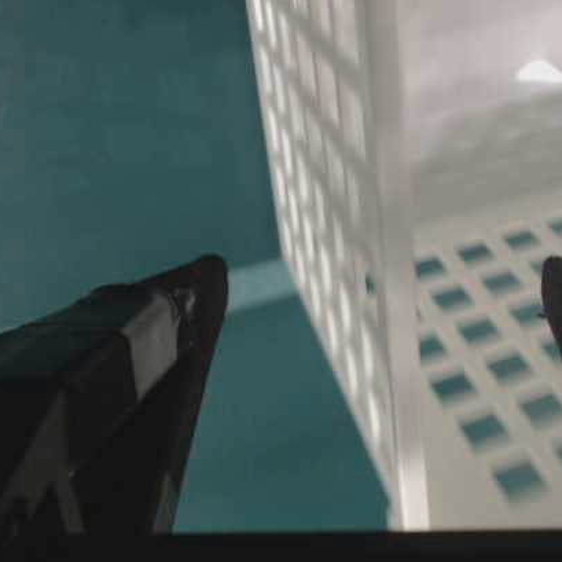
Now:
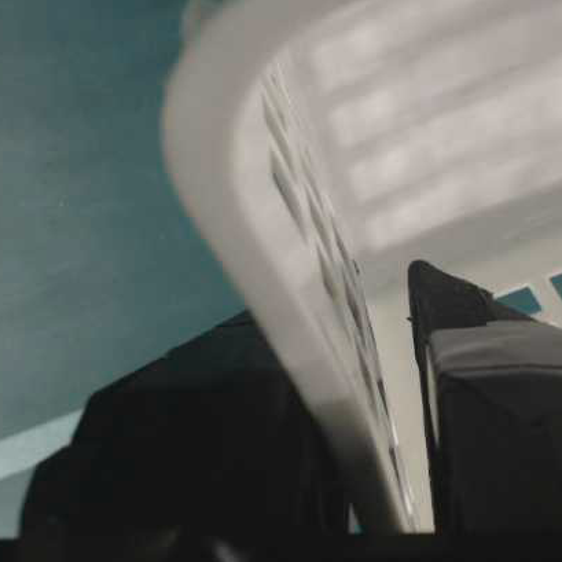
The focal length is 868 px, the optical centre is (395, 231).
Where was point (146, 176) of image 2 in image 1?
[112, 82]
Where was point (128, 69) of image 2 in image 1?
out of view
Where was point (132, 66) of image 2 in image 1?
out of view
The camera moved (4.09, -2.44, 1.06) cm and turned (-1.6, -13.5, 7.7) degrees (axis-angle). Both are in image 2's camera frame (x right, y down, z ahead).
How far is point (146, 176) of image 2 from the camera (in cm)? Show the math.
In image 1: (112, 82)
Lens distortion: small
Without the rotation = (112, 82) rotated by (1.6, 13.5, -7.7) degrees = (307, 89)
Parallax in x = 307 - 146 = 161 px
Pixels from centre = 307 - 395 = -88 px
Depth = (focal length · move right - pixels from centre · move ahead) / parallax = (868 · 4.09 - (-88) · 1.06) / 161 = (3550.12 - (-93.28)) / 161 = 3643.4 / 161 = 22.6 cm
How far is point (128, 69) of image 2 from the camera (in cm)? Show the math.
In image 1: out of view, so can't triangulate
Estimated depth ≈ 21.0 cm
